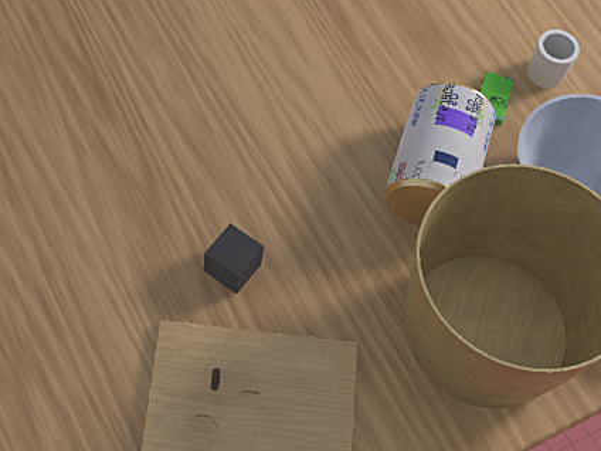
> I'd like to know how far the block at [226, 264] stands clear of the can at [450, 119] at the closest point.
approx. 11.7cm
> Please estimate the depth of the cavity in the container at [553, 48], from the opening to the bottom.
approx. 3.6cm
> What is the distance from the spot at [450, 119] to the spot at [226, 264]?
approx. 22.7cm
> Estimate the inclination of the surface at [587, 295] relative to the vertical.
approx. 8°
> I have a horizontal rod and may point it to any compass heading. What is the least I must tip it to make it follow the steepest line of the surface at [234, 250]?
approx. 0°
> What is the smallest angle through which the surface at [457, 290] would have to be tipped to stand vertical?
approx. 90°
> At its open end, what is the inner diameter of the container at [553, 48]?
approx. 3.0cm
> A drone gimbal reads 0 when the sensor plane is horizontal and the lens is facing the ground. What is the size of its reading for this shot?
approx. 28°
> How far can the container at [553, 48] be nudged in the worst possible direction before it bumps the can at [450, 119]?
approx. 8.5cm
